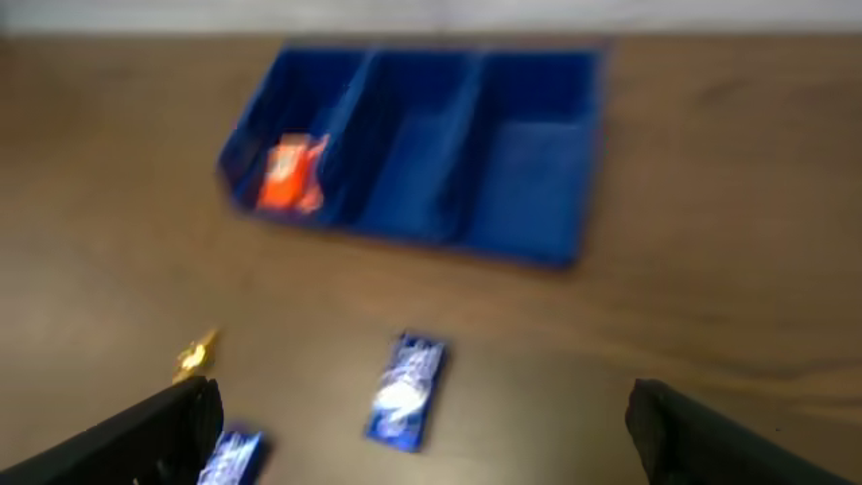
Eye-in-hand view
Would the orange candies appear on the left or right if this photo were shown mirrored? -> Right.
A caption banner slides in from one edge of the photo. From which edge, top or bottom, must it come to cover the orange candies before the blue packet seen at (408, 391)? -> Top.
Suppose the gripper grabbed at its current spot and missed the orange candies; from the camera's view, was the miss to the right or left of the orange candies? -> Right.
